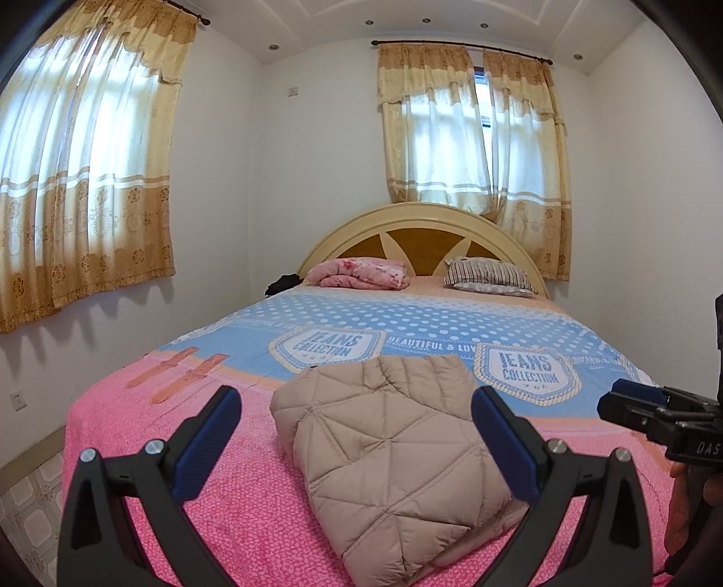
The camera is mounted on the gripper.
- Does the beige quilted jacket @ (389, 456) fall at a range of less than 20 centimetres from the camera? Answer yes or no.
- No.
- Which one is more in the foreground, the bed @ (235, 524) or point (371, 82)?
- The bed @ (235, 524).
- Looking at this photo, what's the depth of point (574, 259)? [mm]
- 1622 millimetres.
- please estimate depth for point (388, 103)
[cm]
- 168.9 centimetres.
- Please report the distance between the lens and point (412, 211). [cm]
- 187.6 centimetres.
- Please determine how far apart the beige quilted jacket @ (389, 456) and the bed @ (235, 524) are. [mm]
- 215 millimetres.
